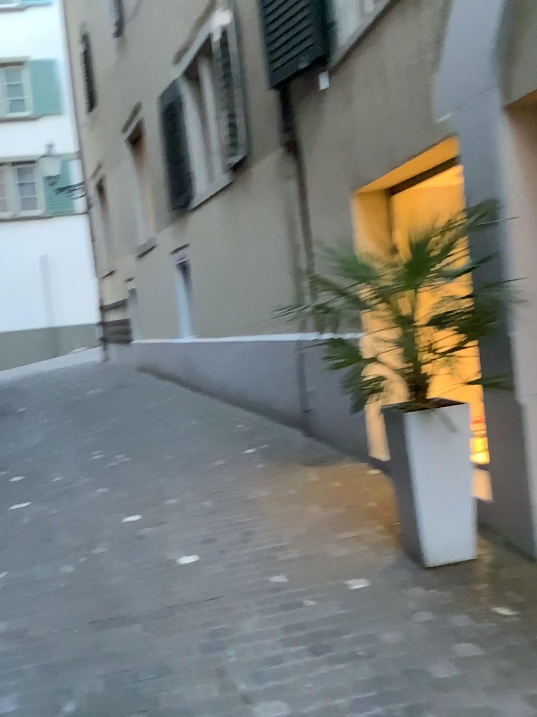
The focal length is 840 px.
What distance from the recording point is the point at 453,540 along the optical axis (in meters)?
3.72

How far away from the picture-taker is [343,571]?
149 inches

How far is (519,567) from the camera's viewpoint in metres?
3.62

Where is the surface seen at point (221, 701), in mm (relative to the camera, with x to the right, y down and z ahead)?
(-153, 1121, 2724)

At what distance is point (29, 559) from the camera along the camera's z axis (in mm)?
4311

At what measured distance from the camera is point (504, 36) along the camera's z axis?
11.5 ft

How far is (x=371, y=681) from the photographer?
9.09ft

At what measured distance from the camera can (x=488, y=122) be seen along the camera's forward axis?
3701 millimetres

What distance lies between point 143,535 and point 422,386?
1810 millimetres

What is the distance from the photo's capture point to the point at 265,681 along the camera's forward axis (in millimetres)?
2829

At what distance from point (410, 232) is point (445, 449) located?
105 cm

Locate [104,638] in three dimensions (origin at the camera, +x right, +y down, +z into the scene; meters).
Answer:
(-0.65, 1.11, 3.28)

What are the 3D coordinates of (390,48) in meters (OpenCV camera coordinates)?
(0.63, -1.61, 4.39)

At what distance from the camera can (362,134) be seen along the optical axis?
4754mm
